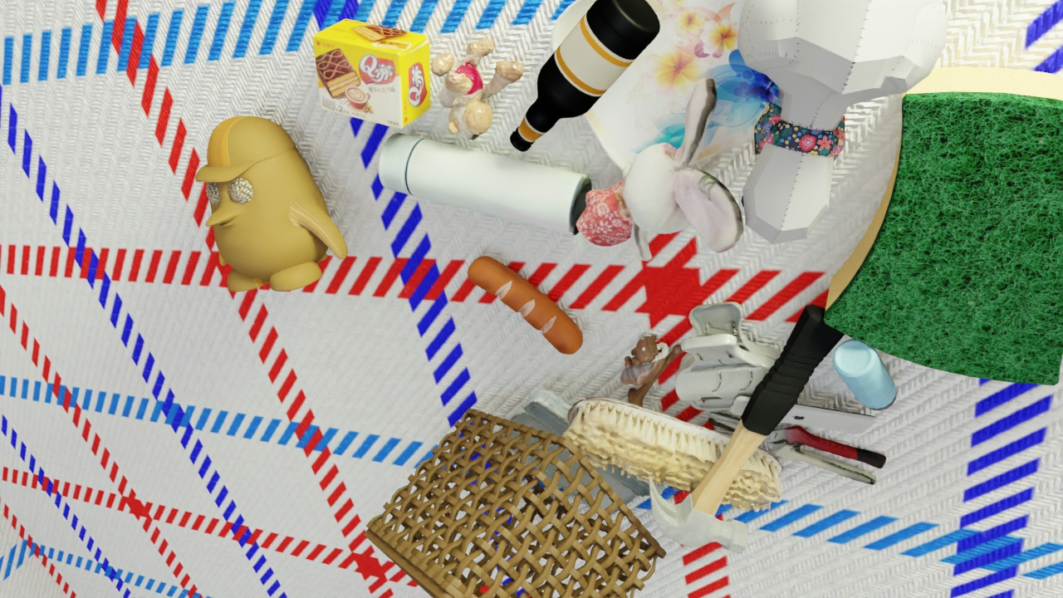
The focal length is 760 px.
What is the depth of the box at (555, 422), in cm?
102.7
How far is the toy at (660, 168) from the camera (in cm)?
71.4
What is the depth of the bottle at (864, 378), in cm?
75.7
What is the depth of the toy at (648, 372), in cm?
90.0
